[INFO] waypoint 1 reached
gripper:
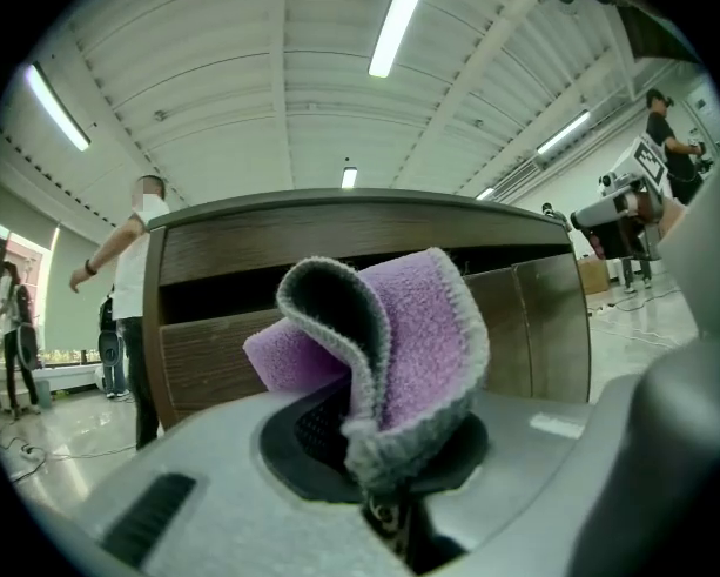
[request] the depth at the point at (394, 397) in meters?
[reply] 0.08
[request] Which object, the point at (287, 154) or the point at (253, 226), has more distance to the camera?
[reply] point at (287, 154)
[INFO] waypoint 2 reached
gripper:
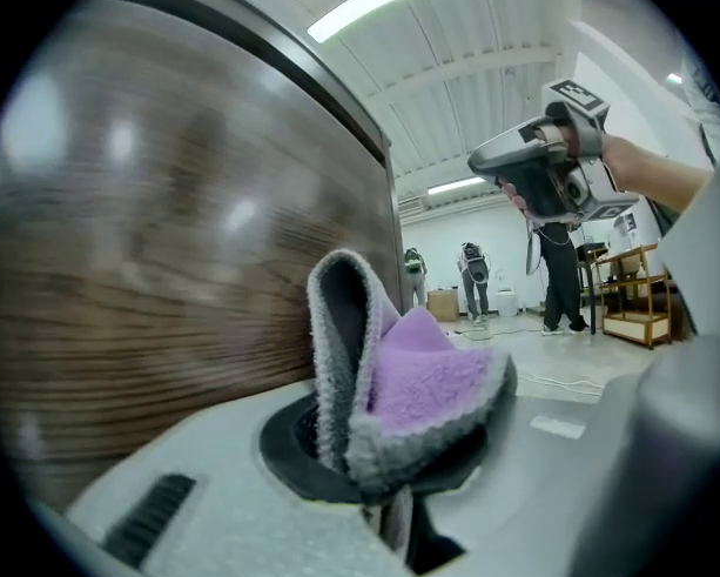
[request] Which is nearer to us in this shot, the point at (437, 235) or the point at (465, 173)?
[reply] point at (465, 173)
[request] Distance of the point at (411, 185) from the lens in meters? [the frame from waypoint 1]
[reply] 3.24
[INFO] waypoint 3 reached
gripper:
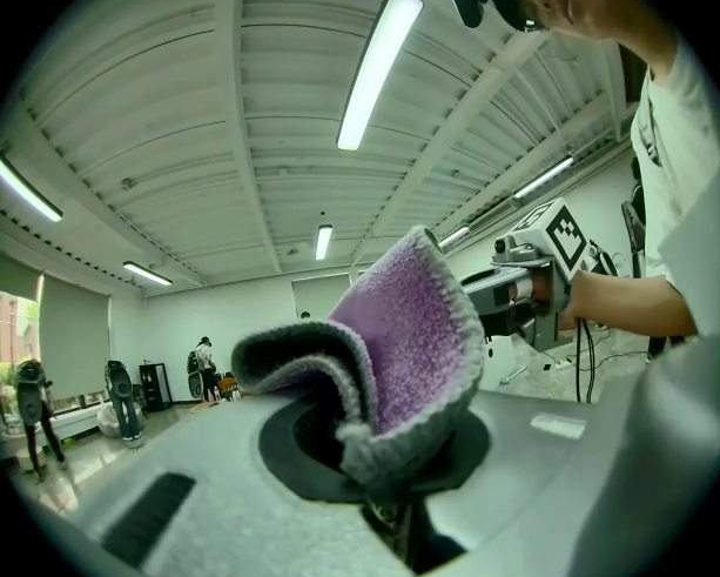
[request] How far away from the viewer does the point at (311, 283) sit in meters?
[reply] 4.59
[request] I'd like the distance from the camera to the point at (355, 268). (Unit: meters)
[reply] 4.98
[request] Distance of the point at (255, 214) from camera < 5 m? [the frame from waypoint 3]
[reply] Yes
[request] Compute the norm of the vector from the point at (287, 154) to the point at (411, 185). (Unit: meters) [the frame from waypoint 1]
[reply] 2.46
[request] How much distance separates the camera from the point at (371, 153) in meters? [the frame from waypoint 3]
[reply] 1.69
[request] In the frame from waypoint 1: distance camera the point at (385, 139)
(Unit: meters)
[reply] 2.07
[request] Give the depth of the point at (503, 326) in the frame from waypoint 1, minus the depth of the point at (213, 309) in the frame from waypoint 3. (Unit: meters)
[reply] -3.37
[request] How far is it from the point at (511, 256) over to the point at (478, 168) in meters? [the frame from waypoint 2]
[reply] 4.62
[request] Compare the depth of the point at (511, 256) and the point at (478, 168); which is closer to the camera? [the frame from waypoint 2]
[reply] point at (478, 168)
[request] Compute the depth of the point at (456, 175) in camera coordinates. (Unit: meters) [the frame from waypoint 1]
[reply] 3.01
